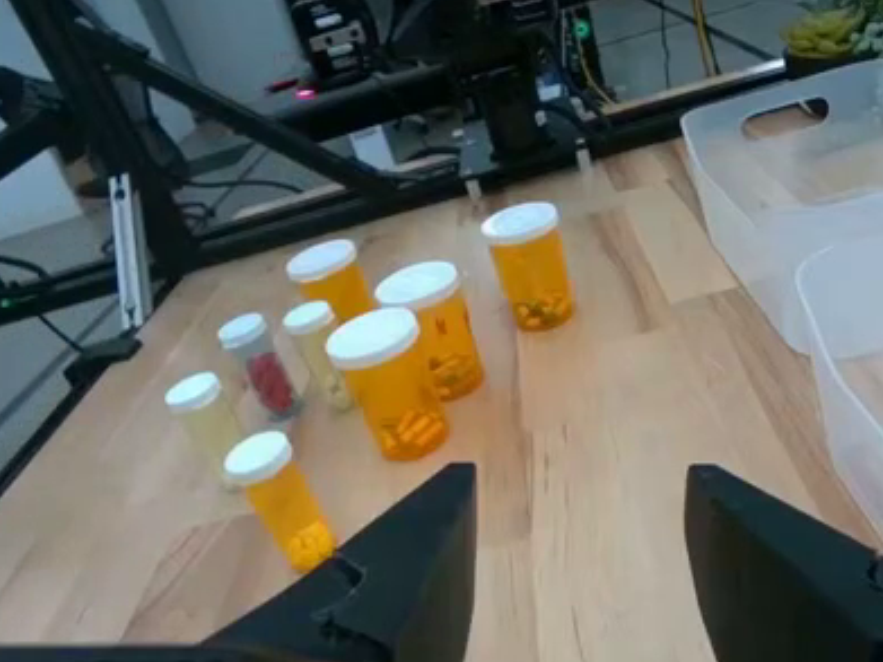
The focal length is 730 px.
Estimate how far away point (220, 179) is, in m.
0.770
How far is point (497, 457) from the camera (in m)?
0.356
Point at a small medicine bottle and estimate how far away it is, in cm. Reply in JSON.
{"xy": [373, 346], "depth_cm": 34.3}
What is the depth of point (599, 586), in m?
0.275
